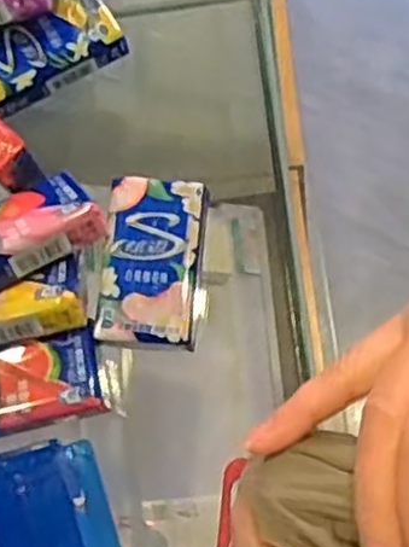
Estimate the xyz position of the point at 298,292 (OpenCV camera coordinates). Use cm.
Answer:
(8.8, 1.8, 74.7)

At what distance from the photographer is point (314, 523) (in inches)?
9.79

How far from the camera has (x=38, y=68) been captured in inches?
18.97

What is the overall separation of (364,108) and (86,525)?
1.15 m

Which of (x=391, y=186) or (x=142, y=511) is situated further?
(x=391, y=186)

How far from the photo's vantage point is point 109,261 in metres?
0.44

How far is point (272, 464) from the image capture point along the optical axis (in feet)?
0.85

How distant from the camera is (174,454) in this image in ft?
2.22

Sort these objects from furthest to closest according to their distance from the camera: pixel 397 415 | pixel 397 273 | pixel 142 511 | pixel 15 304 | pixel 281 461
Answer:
1. pixel 397 273
2. pixel 142 511
3. pixel 15 304
4. pixel 281 461
5. pixel 397 415

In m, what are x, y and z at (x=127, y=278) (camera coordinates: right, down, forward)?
(-0.040, 0.003, 0.435)

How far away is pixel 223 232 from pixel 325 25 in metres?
0.87

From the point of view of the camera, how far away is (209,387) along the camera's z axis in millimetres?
705

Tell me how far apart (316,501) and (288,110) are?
22.52 inches

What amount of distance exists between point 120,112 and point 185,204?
307 mm

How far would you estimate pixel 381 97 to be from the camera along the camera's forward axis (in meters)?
1.43

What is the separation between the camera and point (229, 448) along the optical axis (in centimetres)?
68.7

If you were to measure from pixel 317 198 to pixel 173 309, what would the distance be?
0.91 m

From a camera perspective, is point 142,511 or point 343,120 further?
point 343,120

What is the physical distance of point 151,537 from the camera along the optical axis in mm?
625

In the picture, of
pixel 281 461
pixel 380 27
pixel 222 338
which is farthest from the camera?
pixel 380 27

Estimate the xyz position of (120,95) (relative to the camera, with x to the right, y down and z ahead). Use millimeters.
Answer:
(-72, -154, 728)

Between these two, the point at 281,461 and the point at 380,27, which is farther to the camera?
the point at 380,27

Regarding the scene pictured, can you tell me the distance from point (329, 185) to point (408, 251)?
6.73 inches
